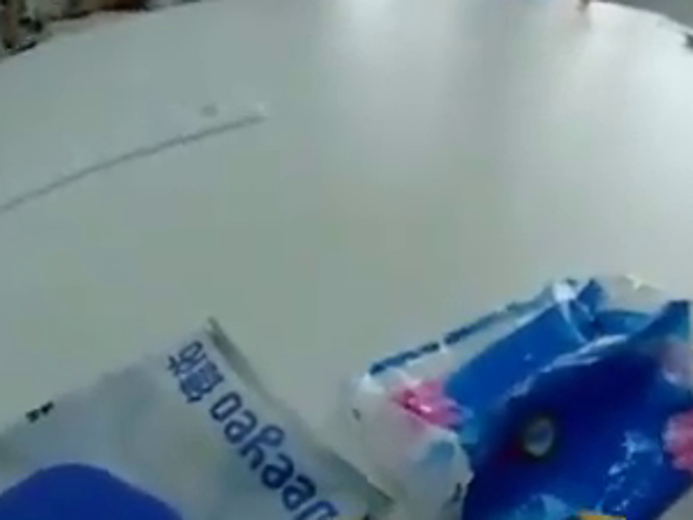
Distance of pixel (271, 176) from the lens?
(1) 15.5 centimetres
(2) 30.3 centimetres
(2)
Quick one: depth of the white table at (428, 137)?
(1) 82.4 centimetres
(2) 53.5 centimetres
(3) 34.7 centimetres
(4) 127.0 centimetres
(3)
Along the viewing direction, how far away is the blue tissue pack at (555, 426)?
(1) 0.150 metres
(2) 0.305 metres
(1)
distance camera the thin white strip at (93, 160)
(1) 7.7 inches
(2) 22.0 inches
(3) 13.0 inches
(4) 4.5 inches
(3)
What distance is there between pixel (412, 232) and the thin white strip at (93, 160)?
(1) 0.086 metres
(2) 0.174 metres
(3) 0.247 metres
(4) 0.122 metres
(3)
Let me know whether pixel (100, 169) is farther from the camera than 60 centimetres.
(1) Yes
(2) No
(2)
